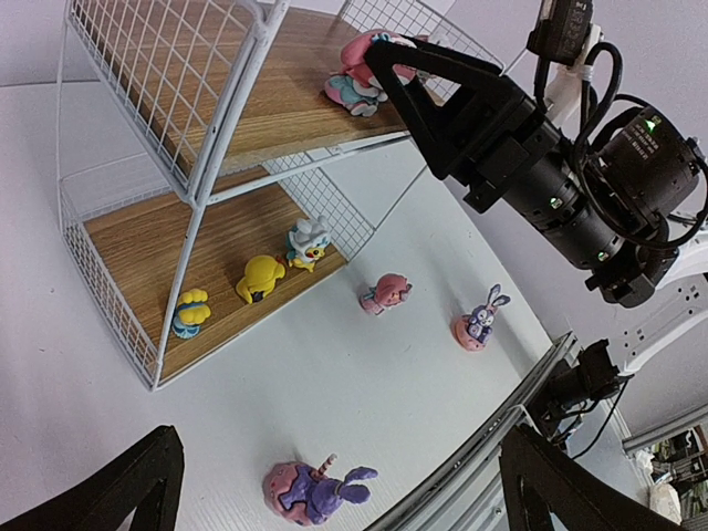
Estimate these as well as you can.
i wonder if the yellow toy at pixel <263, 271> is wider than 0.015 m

yes

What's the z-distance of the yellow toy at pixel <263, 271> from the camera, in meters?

0.358 m.

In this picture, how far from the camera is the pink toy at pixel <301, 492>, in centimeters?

About 27.7 cm from the camera.

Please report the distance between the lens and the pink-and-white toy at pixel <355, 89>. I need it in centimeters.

Roughly 20.8 cm.

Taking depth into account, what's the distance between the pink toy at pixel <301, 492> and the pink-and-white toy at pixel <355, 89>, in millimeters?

roughly 311 mm

